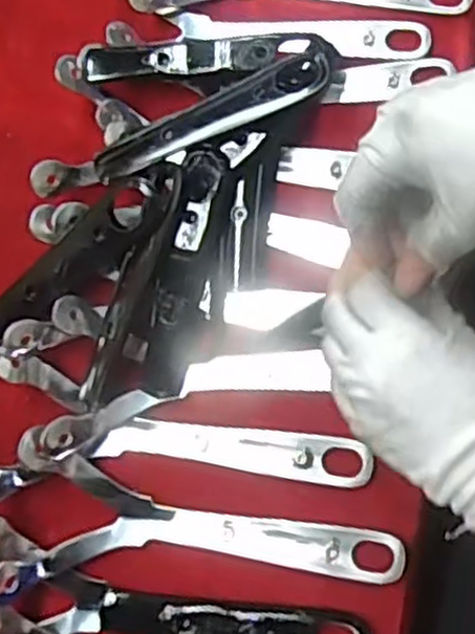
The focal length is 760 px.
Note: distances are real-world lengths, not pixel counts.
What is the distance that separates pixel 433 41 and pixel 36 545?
0.386 m

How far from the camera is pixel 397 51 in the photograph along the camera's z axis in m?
0.467

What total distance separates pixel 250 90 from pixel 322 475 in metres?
0.230

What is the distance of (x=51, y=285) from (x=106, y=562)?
16.2cm

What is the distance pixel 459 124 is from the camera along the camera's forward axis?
0.314 metres

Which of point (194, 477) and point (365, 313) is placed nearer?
point (365, 313)

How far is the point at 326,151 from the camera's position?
0.476m

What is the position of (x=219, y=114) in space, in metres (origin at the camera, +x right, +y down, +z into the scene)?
(-0.011, -0.122, 0.445)

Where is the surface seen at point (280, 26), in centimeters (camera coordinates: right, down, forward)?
(2.8, -19.6, 48.7)

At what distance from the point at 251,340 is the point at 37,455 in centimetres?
13.4

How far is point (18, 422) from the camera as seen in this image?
0.489 metres

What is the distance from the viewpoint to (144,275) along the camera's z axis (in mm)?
462

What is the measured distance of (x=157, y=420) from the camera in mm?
483

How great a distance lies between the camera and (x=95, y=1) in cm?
50.4

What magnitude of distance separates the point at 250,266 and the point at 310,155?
8.2 cm

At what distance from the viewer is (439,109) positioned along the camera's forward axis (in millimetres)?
320

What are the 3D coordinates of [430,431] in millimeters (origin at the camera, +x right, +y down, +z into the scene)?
(88, 49, 350)

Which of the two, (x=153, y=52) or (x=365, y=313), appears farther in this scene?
(x=153, y=52)

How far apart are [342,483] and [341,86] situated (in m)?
0.244

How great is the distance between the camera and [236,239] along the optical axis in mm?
466
